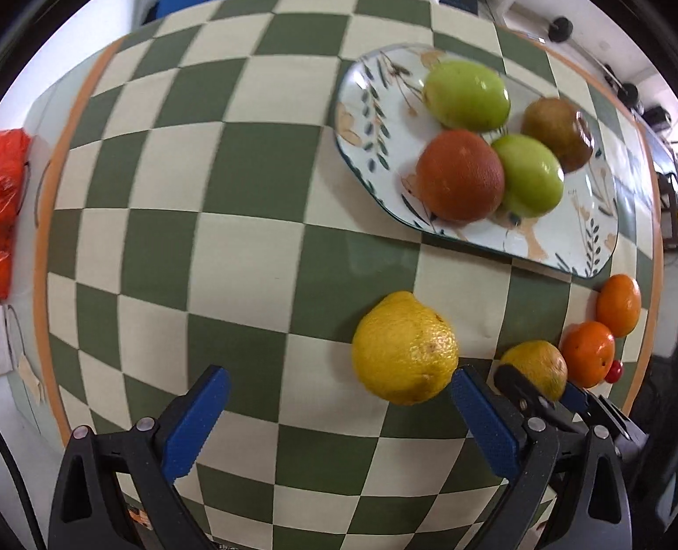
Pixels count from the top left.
Point (487, 356) vs point (510, 397): is the first one farther from the camera? (yes/no)
yes
What's the distance from my viewpoint to point (237, 427), in centimetres? Reply in plain English.
I'd estimate 18.1 cm.
Give the depth of point (265, 305) relative to the camera. (in centimetres) Reply in plain English.
The camera is 17.8 cm from point (265, 305).
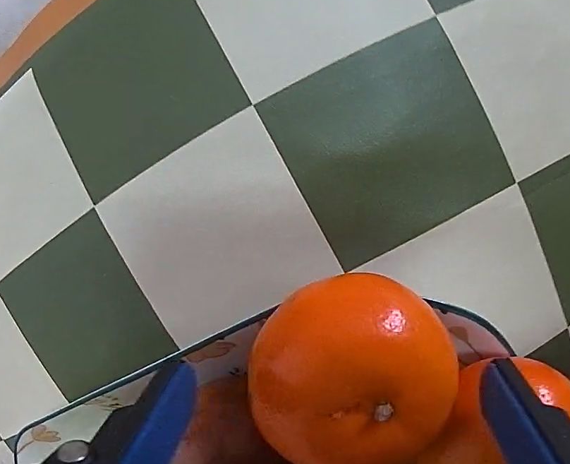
Point (320, 159) vs point (11, 384): is the first one farther from the camera? (yes/no)
no
What's the distance from my viewpoint to point (385, 121), in centimetres? Reply in plain English.
I'd estimate 15.7 cm.
Give the depth of point (279, 163) relative to the camera. (in centimetres) Reply in plain English.
The camera is 16.4 cm from point (279, 163).
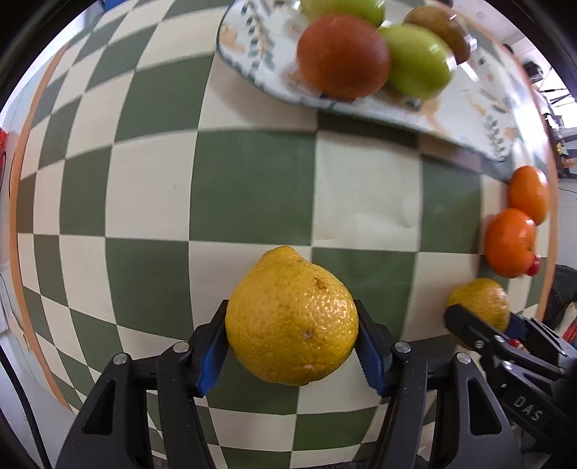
Point (317, 80) vs point (393, 140): is the first one farther from the camera? (yes/no)
no
What's the distance from my viewpoint to point (344, 136), in centimetres? Reply in plain English.
I'd estimate 13.3 cm.
Give the depth of point (439, 121) relative to the camera. (in centimetres) Reply in plain English.
The camera is 12.4 cm from point (439, 121).
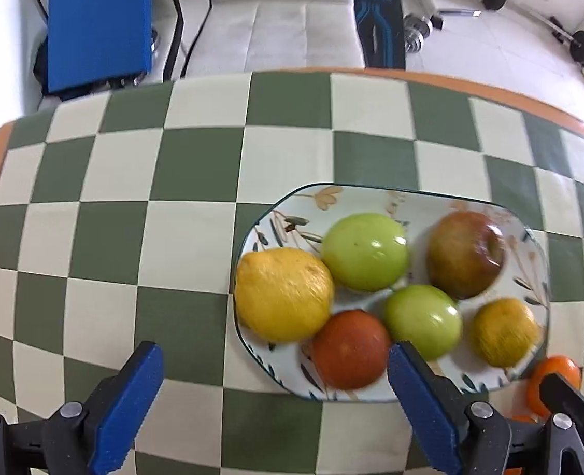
Point (147, 387) vs point (433, 183): is the first one farther from the camera? (yes/no)
no
What's the distance from my viewpoint to point (403, 232), in centimetres? Reply in plain English.
I'd estimate 21.1 cm.
Give the depth of point (92, 385) relative to the camera. (in centimetres) Reply in plain English.
The camera is 22.1 cm from point (92, 385).
